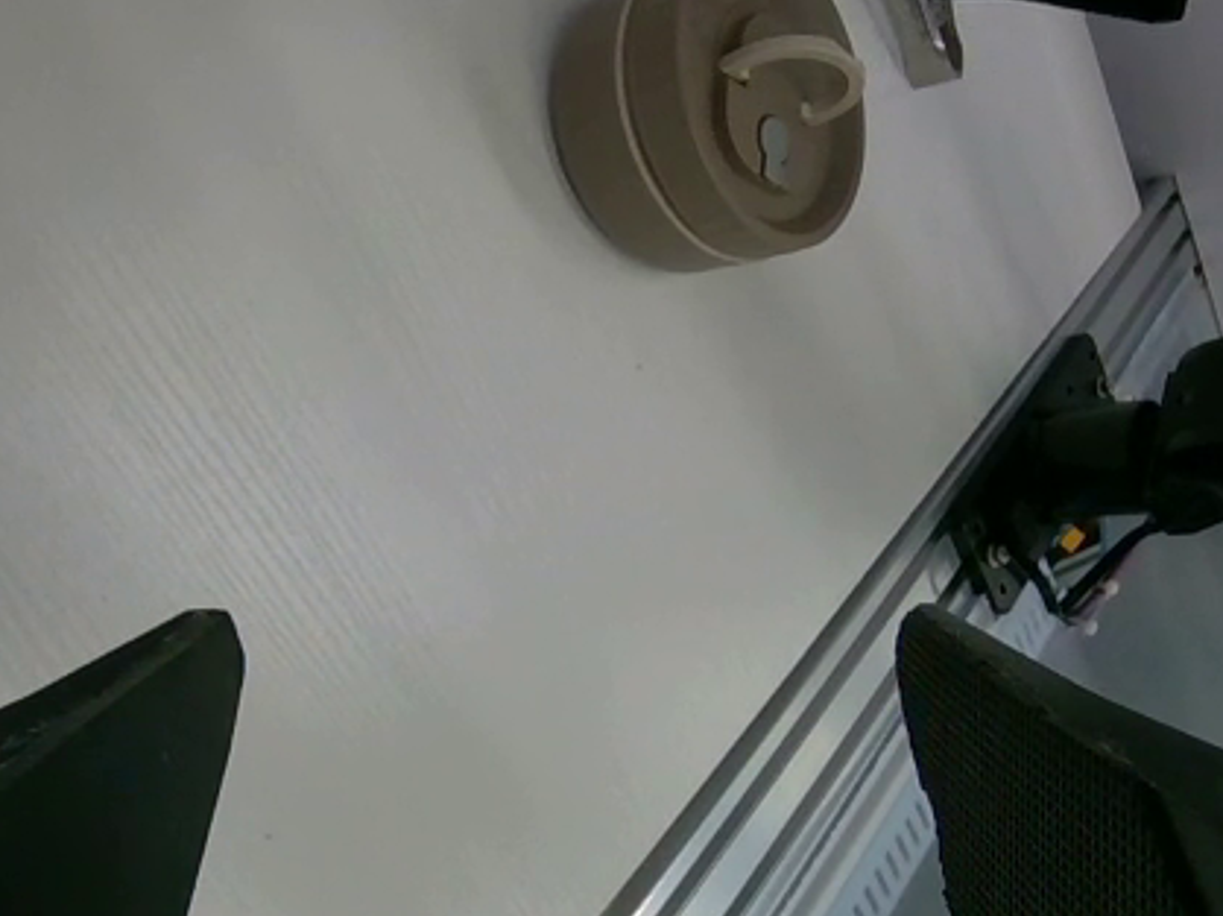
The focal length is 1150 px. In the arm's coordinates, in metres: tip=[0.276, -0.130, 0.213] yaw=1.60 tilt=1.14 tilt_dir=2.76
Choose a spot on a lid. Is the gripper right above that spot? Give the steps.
Lid: pixel (753, 150)
Going straight down, the gripper lands at: (80, 632)
Error right in the picture: about 0.205 m
Error up in the picture: about 0.167 m
Picture right, in the arm's axes = (cos(yaw), sin(yaw)) = (cos(1.60), sin(1.60)) = (-0.029, 1.000)
Picture up, in the arm's axes = (-sin(yaw), cos(yaw)) = (-1.000, -0.029)
Move = error right * picture right + error up * picture up = 0.205 * (-0.029, 1.000) + 0.167 * (-1.000, -0.029) = (-0.173, 0.200) m
New position = tip + move = (0.276, -0.130) + (-0.173, 0.200) = (0.103, 0.070) m
Distance to move = sqrt((-0.173)^2 + 0.200^2) = 0.264 m
Lined up (within 0.02 m)? 0.264 >= 0.02, so no
